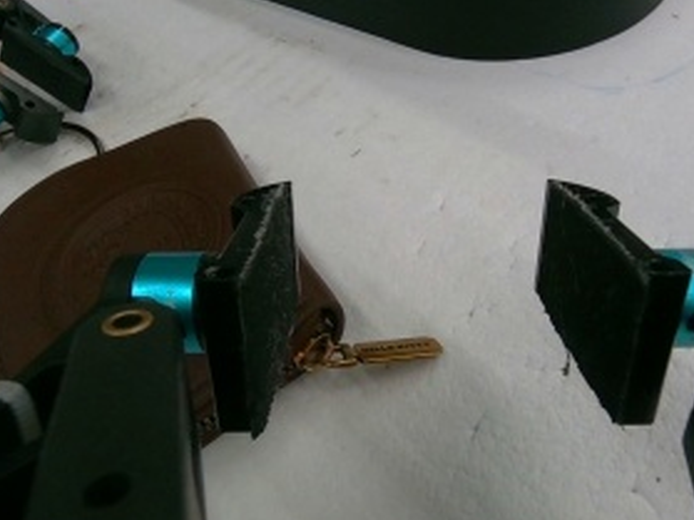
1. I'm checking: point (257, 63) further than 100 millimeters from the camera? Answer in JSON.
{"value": true}
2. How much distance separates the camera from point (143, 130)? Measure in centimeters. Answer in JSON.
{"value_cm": 23.8}
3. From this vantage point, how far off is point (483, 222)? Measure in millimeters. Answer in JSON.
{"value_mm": 171}
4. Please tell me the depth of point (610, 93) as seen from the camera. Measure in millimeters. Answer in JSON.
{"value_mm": 195}
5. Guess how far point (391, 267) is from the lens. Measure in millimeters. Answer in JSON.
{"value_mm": 168}
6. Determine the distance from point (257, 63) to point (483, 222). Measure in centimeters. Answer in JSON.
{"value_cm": 14.2}
